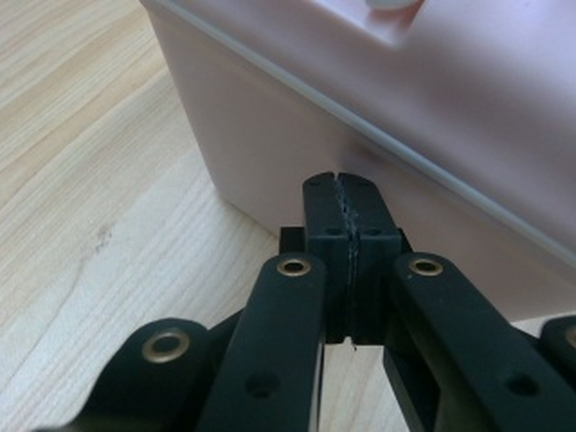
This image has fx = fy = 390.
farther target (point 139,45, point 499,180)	point 139,45
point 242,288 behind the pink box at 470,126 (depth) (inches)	4.7
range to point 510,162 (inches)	3.3
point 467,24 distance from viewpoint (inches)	2.8
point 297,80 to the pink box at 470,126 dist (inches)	1.5
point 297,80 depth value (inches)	3.5
